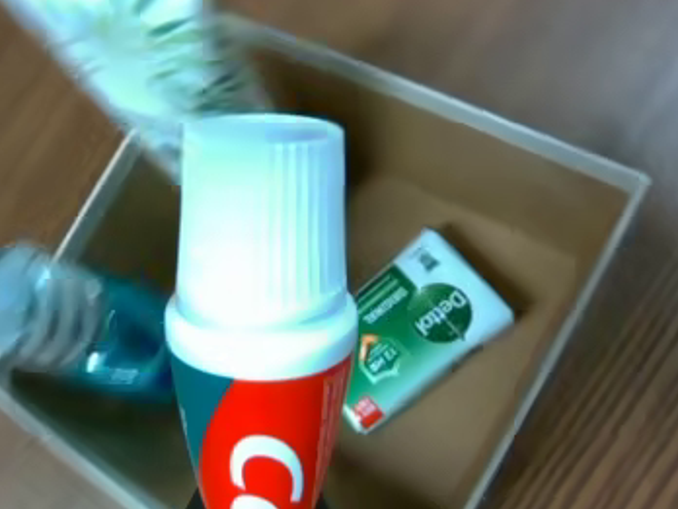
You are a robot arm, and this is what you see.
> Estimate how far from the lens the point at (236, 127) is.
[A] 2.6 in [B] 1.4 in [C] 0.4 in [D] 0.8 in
[A]
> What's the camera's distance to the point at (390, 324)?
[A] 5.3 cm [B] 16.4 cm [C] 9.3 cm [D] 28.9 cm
[D]
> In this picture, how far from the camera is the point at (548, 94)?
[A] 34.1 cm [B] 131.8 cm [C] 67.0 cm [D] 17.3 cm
[A]
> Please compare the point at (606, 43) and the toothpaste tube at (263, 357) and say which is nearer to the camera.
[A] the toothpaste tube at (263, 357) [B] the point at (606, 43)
[A]
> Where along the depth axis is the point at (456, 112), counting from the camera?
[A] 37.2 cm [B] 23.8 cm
[B]
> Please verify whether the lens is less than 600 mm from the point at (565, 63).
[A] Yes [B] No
[A]
